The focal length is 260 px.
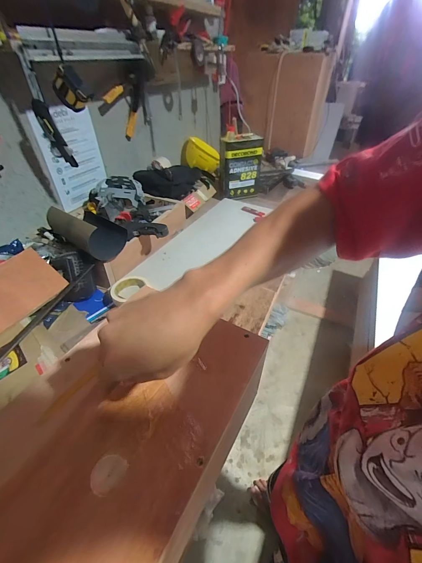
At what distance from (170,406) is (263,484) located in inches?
40.74

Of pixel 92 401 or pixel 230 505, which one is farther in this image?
pixel 230 505

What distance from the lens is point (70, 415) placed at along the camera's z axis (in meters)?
0.321

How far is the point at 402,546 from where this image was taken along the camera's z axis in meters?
0.206

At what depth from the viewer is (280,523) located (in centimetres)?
41.2

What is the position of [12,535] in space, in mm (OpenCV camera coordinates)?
(-183, 234, 241)

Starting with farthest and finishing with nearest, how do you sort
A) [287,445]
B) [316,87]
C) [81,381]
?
[316,87] > [287,445] > [81,381]

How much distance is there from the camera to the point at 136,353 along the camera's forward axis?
23.2cm

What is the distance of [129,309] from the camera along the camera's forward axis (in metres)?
0.256

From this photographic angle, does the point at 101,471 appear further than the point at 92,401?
No

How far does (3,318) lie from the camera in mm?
553

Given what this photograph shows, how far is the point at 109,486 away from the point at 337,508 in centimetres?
26.0

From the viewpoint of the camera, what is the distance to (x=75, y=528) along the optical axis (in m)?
0.244

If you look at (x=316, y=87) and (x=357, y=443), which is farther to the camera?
(x=316, y=87)

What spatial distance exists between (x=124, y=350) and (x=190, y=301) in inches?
2.87

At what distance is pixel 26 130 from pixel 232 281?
0.833m

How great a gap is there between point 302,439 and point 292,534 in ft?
0.418

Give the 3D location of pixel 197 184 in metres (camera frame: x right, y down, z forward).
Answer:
(-0.058, -0.427, 1.149)

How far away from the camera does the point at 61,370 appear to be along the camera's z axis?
0.365 metres

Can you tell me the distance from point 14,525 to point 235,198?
1152 millimetres

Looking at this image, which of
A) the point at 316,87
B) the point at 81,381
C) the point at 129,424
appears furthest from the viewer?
the point at 316,87

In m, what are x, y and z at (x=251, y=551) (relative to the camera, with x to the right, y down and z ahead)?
(0.144, 0.963, 0.930)

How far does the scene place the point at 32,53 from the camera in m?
0.585
